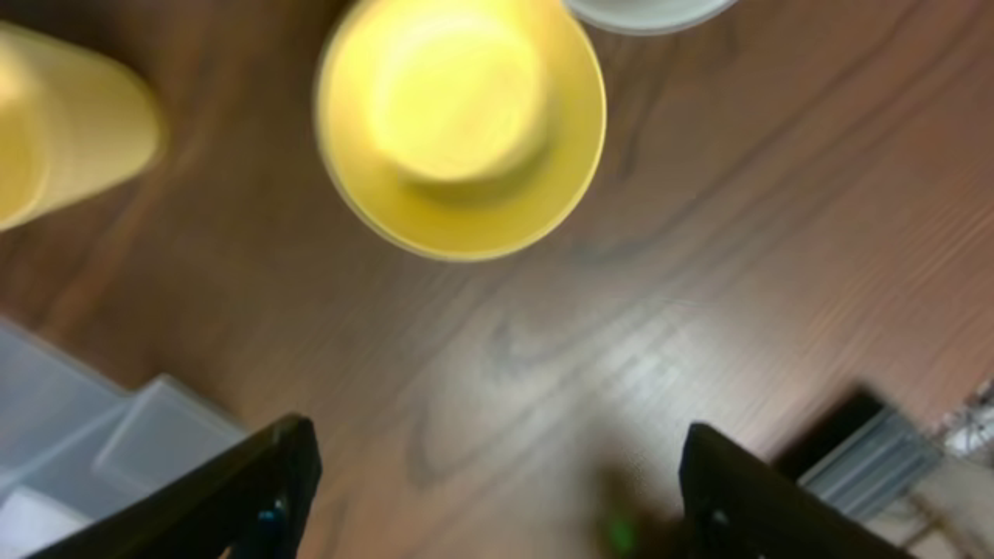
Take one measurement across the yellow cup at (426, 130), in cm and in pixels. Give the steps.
Real span ~ 12.3 cm
Edges: (317, 130), (603, 130)
Apparent span = 603 - 317 = 286 px
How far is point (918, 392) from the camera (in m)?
0.308
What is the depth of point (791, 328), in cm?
29.2
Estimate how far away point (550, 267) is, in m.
0.276
